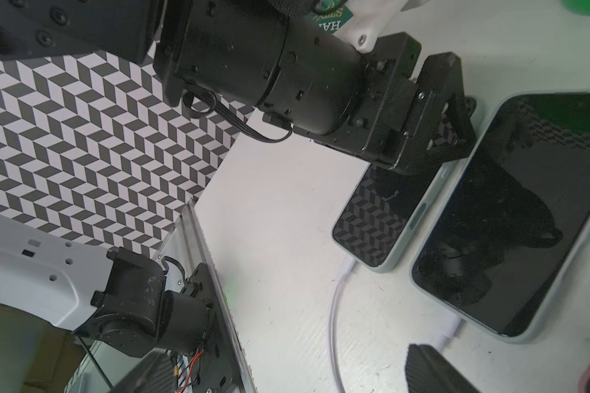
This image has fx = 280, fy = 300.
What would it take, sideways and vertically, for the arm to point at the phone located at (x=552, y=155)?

Right 17.2 cm, then up 3.3 cm

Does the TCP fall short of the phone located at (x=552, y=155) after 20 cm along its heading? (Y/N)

N

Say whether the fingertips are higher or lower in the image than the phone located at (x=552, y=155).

Lower

